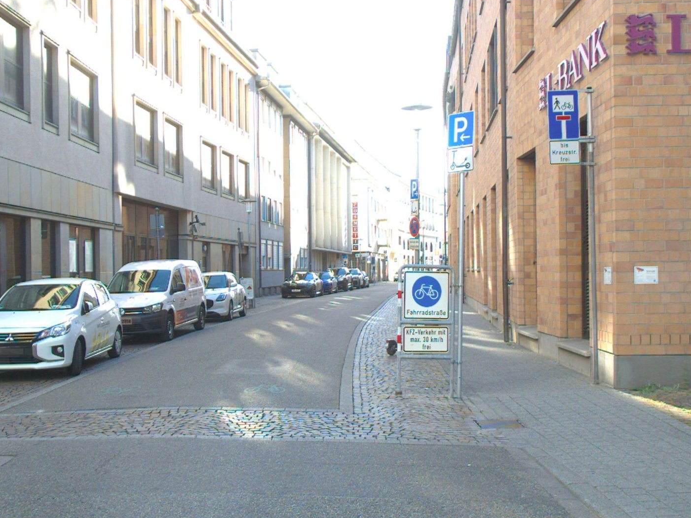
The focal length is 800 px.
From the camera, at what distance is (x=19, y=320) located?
12.2 metres

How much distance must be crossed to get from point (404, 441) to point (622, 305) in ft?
13.9

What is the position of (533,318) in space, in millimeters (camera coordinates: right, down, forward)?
(3700, 1116, 15811)

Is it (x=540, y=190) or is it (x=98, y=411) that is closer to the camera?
(x=98, y=411)

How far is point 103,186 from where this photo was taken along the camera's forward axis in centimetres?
2397

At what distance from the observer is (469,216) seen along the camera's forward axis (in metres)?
33.8

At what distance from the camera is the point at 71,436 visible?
24.8 feet

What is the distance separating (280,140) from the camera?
168ft

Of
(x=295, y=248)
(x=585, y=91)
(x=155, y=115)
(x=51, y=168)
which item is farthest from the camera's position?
(x=295, y=248)

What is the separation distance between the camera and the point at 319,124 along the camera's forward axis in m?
61.4

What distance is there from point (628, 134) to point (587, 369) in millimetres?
3281

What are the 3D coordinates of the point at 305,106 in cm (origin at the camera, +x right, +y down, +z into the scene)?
(-306, -1105, 6054)

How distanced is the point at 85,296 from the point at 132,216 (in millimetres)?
14737

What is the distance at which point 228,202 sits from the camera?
39111 millimetres

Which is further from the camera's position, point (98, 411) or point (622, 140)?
point (622, 140)

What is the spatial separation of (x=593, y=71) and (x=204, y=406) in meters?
6.79

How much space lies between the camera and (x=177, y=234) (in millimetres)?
32620

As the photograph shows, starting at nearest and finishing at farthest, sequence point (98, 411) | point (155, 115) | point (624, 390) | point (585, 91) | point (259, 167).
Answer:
1. point (98, 411)
2. point (624, 390)
3. point (585, 91)
4. point (155, 115)
5. point (259, 167)

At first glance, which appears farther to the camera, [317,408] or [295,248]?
[295,248]

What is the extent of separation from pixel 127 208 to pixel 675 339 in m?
20.8

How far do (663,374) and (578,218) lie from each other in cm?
333

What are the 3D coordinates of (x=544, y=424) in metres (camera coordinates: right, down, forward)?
(2.09, 1.66, 8.44)

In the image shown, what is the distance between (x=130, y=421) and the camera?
8427mm
